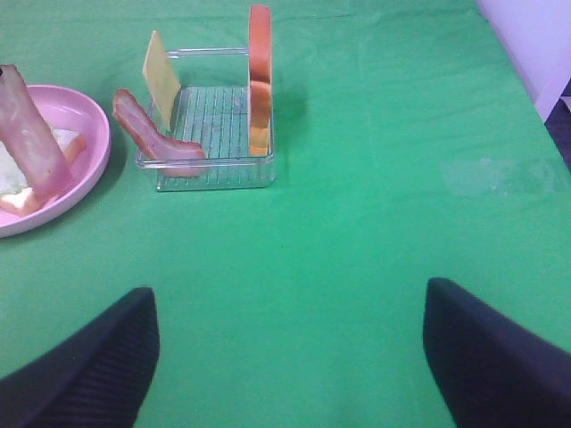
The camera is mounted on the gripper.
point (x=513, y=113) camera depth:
20.9 in
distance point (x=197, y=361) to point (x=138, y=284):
3.5 in
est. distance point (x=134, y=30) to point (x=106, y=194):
12.1 in
